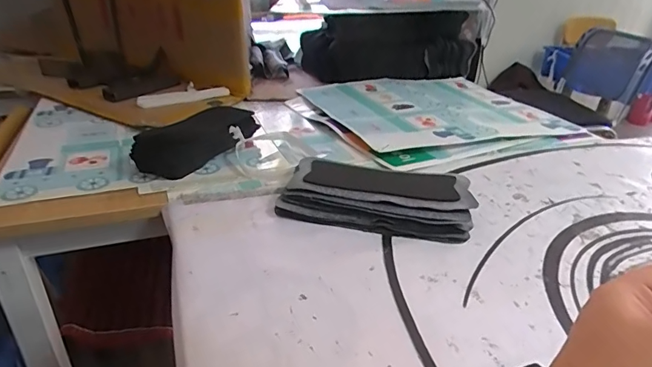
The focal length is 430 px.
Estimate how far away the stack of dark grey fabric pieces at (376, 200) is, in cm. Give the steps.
Endpoints: (277, 198), (473, 223)
True size: about 24.6 cm
Size in the image = sqrt((473 - 277)^2 + (223 - 198)^2) = 198 px
Depth = focal length * true size / size in the image = 430 * 24.6 / 198 = 53.4 cm
